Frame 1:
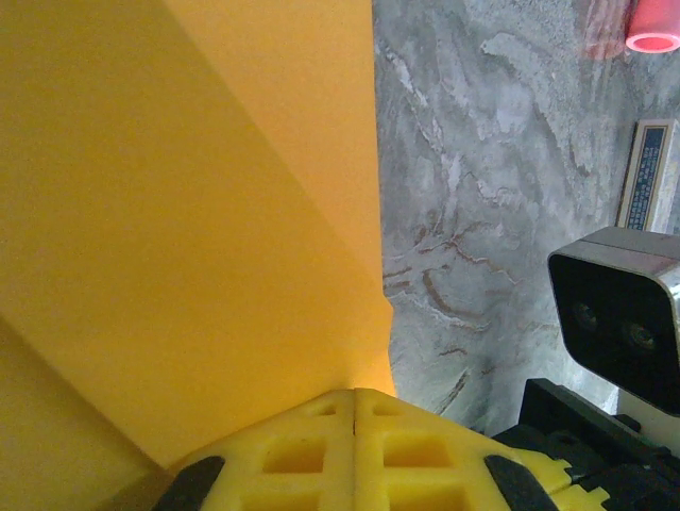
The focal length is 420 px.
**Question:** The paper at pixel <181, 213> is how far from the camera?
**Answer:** 5.6 cm.

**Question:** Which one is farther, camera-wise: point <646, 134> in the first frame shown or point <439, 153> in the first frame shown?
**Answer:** Point <646, 134> in the first frame shown.

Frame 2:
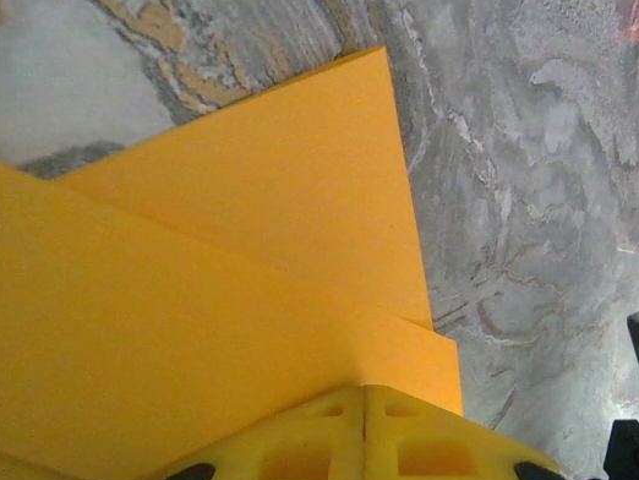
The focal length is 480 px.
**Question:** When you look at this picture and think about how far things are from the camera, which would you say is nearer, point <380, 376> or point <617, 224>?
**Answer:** Point <380, 376>.

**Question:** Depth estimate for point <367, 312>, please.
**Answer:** 8.8 cm.

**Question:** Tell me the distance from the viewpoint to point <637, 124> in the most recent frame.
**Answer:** 19.4 cm.

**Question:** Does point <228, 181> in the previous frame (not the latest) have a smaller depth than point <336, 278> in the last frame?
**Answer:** Yep.

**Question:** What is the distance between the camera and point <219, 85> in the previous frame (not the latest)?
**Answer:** 5.7 cm.

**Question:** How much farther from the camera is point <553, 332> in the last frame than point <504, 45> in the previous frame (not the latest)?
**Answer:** 5.7 cm.

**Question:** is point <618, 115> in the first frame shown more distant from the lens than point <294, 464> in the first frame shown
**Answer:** Yep.

